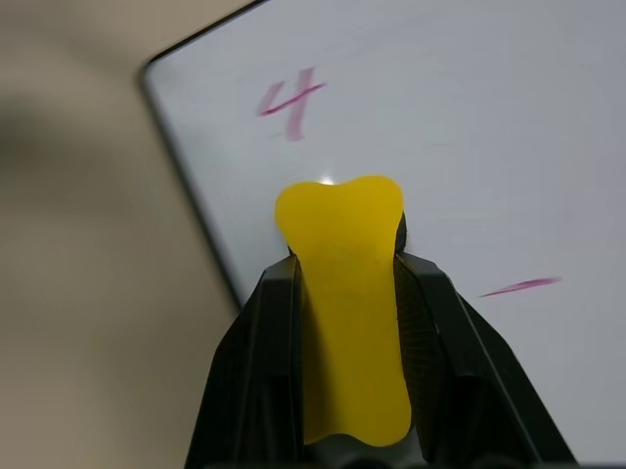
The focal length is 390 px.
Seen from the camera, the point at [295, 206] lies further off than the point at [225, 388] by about 4.1 cm.
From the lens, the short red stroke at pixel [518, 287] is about 11.0 cm away.
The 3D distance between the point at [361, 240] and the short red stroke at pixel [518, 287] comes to 5.1 cm.
